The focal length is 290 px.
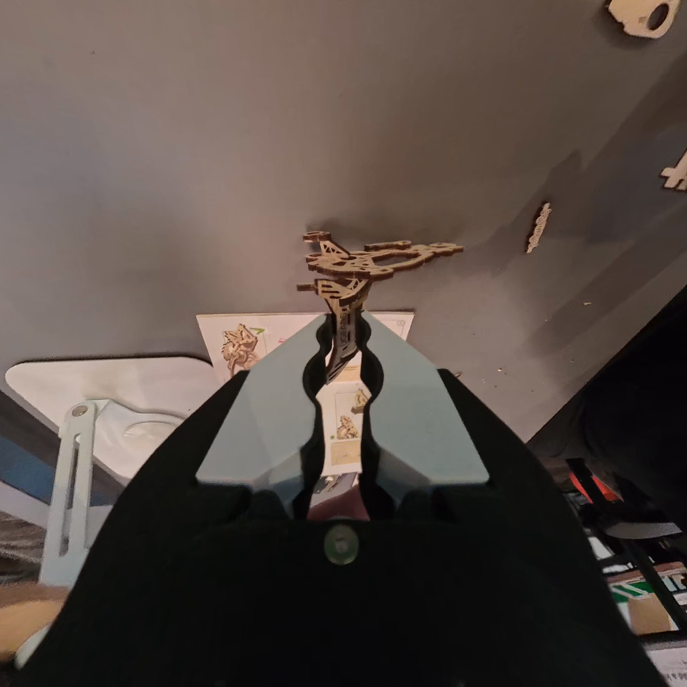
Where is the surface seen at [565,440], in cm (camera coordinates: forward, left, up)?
(42.2, -32.5, -14.2)

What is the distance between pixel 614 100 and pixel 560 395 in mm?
296

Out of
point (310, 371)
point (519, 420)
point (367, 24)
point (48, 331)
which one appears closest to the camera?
point (310, 371)

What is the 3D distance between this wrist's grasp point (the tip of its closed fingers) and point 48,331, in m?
0.22

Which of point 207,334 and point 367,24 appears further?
point 207,334

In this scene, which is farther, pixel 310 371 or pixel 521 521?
pixel 310 371

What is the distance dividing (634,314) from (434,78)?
270 millimetres

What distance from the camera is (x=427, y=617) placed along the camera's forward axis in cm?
4.1

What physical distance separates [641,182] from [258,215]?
23.3 centimetres

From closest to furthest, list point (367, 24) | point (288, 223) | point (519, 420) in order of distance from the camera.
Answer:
point (367, 24)
point (288, 223)
point (519, 420)

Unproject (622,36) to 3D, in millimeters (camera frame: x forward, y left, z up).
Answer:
(129, -125, 138)

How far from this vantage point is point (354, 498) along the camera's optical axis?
125mm

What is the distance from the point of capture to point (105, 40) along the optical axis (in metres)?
0.12

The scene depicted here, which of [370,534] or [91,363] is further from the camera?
[91,363]

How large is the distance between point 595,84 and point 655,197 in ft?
0.30

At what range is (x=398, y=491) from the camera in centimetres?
6.9

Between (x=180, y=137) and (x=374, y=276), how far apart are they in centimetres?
11.5

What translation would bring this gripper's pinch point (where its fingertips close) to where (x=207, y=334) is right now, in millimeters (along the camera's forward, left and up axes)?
(71, 105, -9)

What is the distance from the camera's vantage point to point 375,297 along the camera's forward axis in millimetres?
217

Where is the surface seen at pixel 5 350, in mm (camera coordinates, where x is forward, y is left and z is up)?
(216, 253, -5)

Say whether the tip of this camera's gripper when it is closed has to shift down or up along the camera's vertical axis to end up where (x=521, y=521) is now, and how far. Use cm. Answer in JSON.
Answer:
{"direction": "down", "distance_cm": 5.0}

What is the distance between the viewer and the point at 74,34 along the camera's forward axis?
0.11 m

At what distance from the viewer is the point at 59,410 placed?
0.868 ft

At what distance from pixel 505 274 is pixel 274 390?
20.1cm

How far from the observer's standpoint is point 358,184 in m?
0.16

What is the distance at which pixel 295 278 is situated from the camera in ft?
0.65

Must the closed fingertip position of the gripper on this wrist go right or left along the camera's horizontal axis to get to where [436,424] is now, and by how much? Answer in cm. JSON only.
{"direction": "right", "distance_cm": 2.4}
